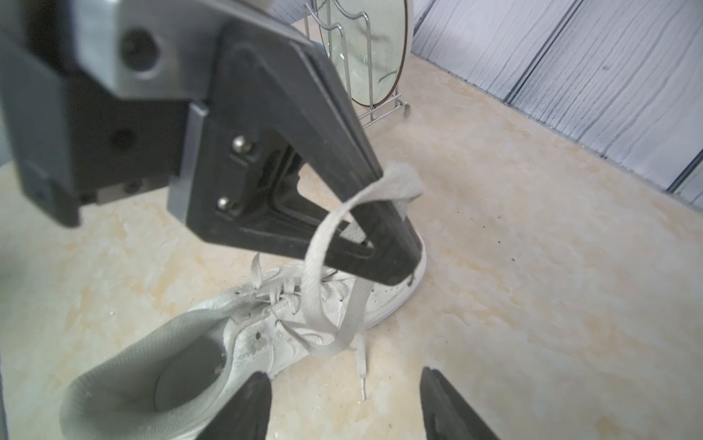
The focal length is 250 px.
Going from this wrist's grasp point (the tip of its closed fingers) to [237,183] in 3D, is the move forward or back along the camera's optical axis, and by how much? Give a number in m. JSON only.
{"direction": "back", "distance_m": 0.022}

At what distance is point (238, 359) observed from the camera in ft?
0.511

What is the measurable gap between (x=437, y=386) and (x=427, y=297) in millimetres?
191

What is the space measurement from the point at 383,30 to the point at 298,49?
10.93 inches

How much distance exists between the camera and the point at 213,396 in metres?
0.158

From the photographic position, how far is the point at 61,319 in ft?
0.914

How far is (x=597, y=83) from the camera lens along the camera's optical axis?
310 mm

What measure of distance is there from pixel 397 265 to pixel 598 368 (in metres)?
0.273

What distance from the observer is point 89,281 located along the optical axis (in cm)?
29.7

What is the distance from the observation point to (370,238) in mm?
79

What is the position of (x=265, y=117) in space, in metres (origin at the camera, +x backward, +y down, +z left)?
(-0.061, -0.027, 0.020)

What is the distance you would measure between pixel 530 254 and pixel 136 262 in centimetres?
46.5

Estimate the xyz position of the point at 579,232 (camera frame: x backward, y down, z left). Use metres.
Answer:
(-0.281, -0.003, -0.266)

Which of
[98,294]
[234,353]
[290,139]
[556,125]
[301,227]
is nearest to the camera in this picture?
[290,139]

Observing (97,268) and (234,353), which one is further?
(97,268)

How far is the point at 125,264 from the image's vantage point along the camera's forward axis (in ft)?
0.995

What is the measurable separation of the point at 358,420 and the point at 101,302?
0.312m

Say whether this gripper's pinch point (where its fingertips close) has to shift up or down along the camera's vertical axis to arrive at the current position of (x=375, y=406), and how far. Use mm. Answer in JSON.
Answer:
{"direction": "down", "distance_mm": 93}

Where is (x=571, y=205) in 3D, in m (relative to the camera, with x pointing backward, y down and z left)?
(-0.297, -0.033, -0.272)

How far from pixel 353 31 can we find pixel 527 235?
31.0cm

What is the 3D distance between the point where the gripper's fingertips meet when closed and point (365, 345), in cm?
15.9

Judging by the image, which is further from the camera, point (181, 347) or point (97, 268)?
point (97, 268)

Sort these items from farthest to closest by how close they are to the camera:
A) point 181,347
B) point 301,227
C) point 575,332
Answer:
1. point 575,332
2. point 181,347
3. point 301,227

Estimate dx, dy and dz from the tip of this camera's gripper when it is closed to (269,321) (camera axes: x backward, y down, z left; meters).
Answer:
(-0.068, 0.003, 0.052)

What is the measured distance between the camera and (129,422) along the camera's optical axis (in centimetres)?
14.9

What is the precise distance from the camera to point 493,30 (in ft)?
1.201
